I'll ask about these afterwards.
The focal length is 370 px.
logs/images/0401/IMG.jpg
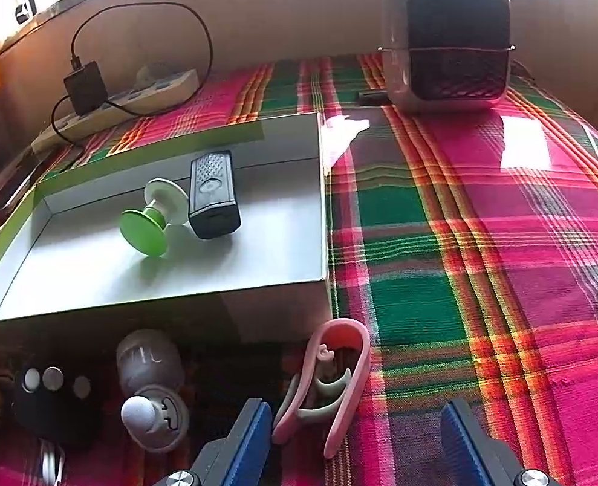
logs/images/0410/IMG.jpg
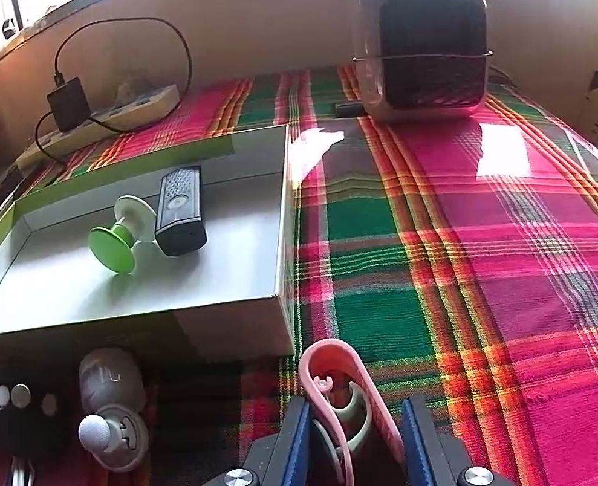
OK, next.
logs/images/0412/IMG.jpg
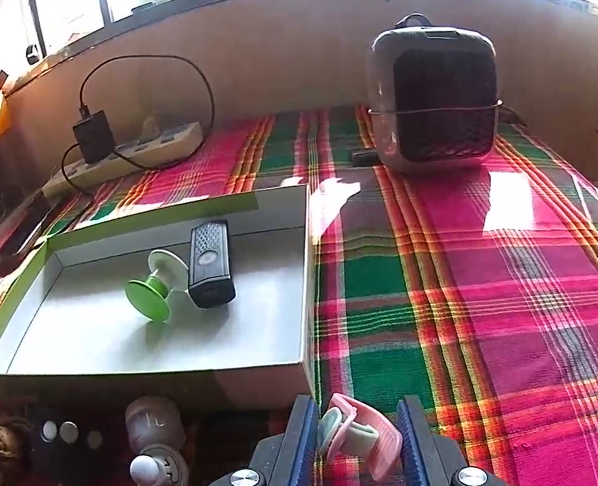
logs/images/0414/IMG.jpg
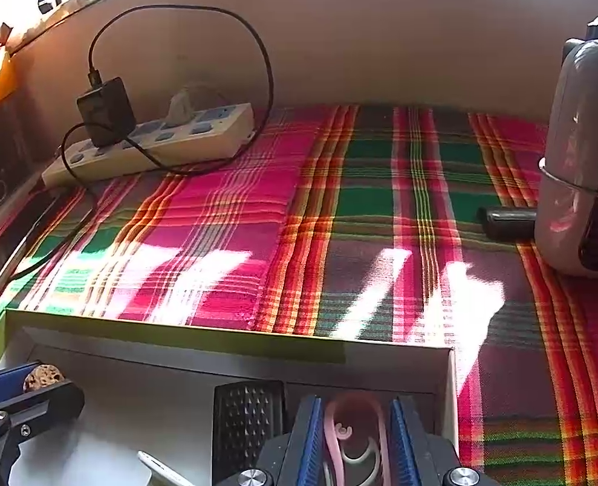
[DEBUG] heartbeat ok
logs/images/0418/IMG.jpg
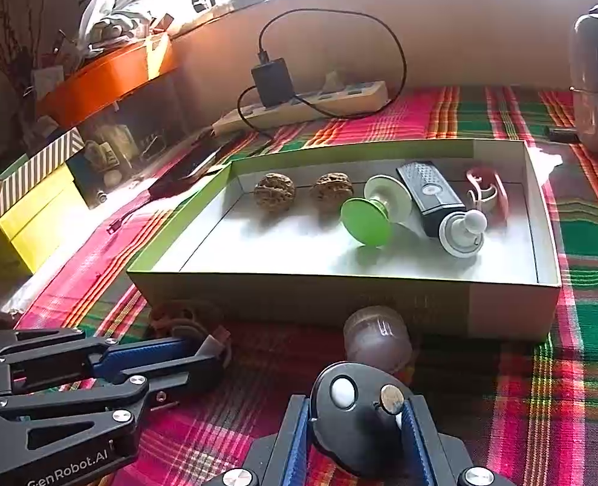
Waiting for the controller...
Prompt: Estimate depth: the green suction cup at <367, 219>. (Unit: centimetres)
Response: about 21.0 centimeters

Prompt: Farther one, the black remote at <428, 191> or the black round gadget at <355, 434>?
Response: the black remote

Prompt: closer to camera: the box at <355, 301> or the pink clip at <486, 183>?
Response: the box

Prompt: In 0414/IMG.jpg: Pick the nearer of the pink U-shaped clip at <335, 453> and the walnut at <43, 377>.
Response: the pink U-shaped clip

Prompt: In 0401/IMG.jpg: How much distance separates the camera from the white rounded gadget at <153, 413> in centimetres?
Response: about 10.5 centimeters

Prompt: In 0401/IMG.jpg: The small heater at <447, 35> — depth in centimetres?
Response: about 24.7 centimeters

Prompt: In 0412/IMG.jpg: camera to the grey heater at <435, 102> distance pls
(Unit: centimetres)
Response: about 27.8 centimeters

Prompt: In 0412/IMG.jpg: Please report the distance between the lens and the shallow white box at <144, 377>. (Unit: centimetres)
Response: about 14.7 centimeters

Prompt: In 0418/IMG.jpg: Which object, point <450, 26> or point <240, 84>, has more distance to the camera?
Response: point <240, 84>

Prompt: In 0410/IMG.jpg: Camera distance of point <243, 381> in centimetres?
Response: about 13.6 centimeters

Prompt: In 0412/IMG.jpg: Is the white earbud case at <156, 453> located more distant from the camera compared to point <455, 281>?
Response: nope

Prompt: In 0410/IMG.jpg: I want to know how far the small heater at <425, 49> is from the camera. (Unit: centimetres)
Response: about 25.5 centimeters

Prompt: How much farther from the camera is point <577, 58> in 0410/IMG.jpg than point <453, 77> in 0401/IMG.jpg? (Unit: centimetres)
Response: 17.4 centimeters

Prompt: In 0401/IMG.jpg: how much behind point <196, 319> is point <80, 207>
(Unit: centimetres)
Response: about 13.5 centimeters

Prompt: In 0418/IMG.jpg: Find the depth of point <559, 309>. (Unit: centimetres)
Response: about 14.4 centimeters

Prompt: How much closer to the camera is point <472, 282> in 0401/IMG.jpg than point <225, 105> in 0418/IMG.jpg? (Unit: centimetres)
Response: 51.1 centimeters

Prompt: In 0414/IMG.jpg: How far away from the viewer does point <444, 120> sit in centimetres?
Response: about 33.7 centimeters

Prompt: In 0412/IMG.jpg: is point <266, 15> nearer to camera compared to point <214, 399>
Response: nope

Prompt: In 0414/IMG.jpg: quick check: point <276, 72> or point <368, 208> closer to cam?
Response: point <368, 208>

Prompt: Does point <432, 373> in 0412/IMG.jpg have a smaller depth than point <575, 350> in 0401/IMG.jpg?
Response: nope

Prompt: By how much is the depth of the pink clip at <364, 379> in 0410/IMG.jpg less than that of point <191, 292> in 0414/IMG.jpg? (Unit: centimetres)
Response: 8.8 centimeters

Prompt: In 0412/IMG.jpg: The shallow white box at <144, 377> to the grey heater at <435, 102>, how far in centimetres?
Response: about 28.2 centimeters

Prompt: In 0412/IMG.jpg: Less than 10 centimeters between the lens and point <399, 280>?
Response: nope

